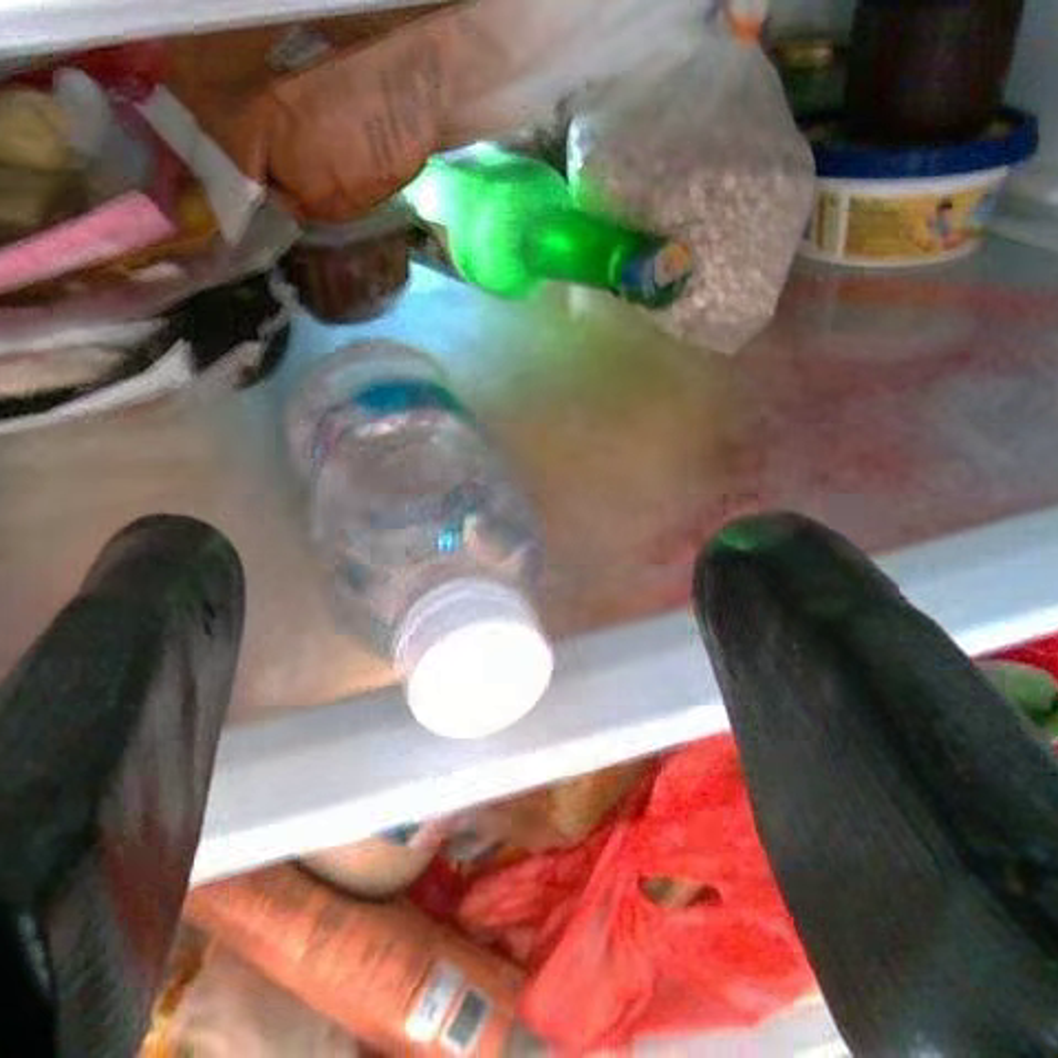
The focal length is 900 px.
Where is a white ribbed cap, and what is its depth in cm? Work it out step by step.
Position in the image: (472, 644)
Edges: (441, 588), (501, 727)
Size in pixels = sqrt((501 - 441)^2 + (727 - 588)^2) = 151 px
True size ≈ 3.3 cm
Depth = focal length * true size / size in pixels = 900 * 3.3 / 151 = 19.7 cm
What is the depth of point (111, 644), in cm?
7.2
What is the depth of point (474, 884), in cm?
34.4
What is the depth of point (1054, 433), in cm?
28.8
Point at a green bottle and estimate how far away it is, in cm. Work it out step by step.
Position in the image: (516, 230)
Edges: (510, 297), (570, 194)
Size in pixels = sqrt((570 - 510)^2 + (297 - 194)^2) = 119 px
True size ≈ 5.3 cm
Depth = focal length * true size / size in pixels = 900 * 5.3 / 119 = 40.1 cm
